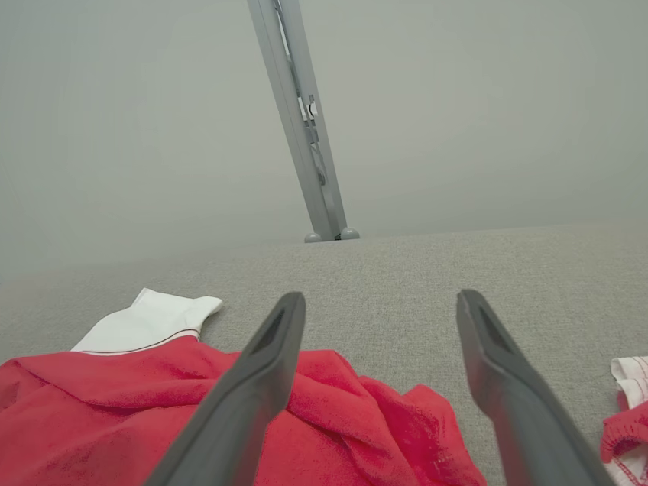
farther from camera: point column 575, row 220 or point column 614, row 23?
=> point column 575, row 220
What distance separates point column 343, row 176 from the camera?
=> 745 millimetres
please estimate depth for point column 358, row 85
=> 653 millimetres
Find the real distance, not the image one, between point column 183, row 164 and point column 358, row 85.
=> 390 millimetres
